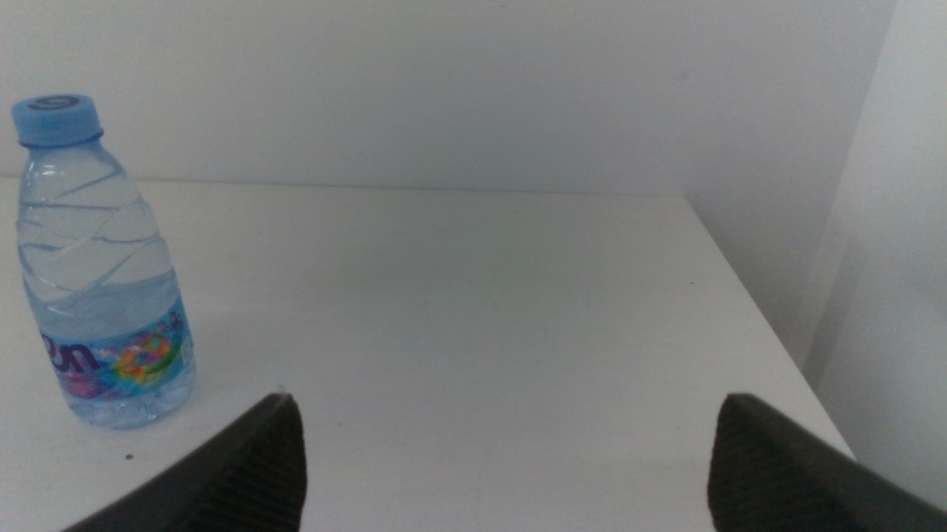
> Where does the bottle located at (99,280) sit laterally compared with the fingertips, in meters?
0.177 m to the left
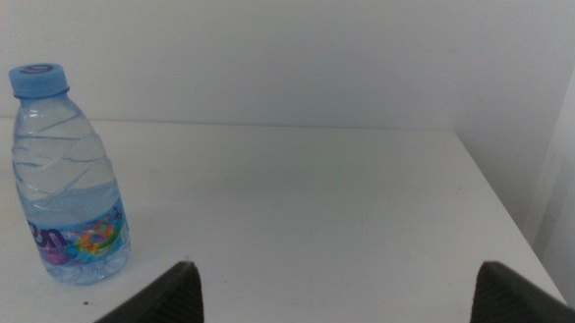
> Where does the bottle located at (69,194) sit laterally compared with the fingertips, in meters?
0.177 m to the left
